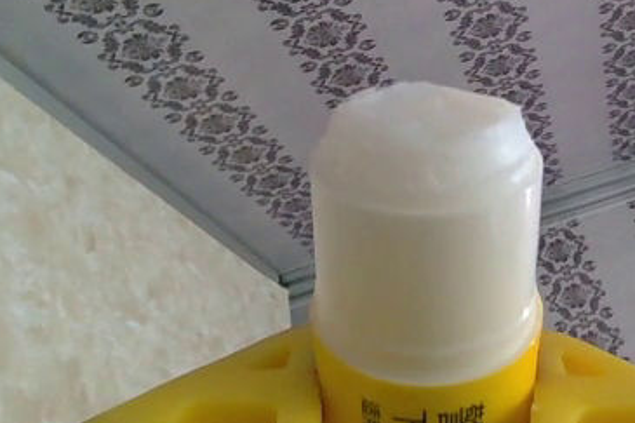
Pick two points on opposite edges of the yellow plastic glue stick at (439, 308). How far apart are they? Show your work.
Actual size ≈ 2.3 cm
Endpoints: (312, 308), (540, 308)
Apparent size = 540 − 312 = 228 px
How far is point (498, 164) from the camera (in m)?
0.062
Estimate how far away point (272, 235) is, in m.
0.828
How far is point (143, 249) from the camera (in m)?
0.577
